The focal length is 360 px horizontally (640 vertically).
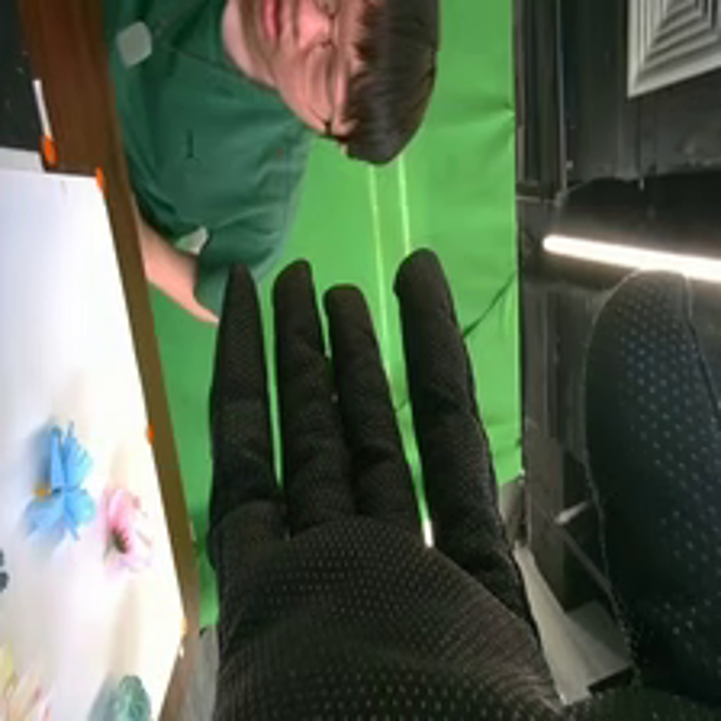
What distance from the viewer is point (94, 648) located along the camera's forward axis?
10.86 inches

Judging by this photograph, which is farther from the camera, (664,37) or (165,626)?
(664,37)

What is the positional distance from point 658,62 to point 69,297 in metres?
2.182

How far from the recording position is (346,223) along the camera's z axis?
1361 millimetres

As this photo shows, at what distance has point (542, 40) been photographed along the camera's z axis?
2638 millimetres

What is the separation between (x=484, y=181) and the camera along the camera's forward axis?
1433 millimetres

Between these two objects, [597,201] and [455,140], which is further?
[597,201]

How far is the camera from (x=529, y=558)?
3.196 meters

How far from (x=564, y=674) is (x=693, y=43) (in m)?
2.305

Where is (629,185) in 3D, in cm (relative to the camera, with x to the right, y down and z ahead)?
(151.1, -55.5, 205.3)

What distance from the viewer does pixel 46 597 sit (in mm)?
239

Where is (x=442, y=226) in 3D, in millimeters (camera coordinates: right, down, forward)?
(309, -290, 1429)

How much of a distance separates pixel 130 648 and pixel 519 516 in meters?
3.292

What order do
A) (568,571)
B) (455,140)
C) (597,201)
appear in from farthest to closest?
(568,571), (597,201), (455,140)

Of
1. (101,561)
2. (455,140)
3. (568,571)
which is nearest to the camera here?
(101,561)

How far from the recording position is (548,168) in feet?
8.816

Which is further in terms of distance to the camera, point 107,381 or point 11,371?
point 107,381

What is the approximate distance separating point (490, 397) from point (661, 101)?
1309 millimetres

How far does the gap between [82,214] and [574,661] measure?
10.509 feet

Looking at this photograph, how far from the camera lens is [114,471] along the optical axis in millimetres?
323

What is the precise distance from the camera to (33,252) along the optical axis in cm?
26.2

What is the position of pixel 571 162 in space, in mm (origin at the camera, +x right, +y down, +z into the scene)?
(1410, -749, 2456)

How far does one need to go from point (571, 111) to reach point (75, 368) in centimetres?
284.1
